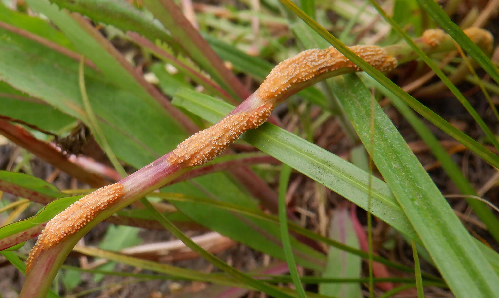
Looking at this photo, is the broad green leaf near [309, 161] or the reddish plant stem near [223, 168] farther from where the picture was taken? -> reddish plant stem
Tell me the distance between the camera and the orange rust fungus near [320, 66]. I need it in cm. Round it. -> 10
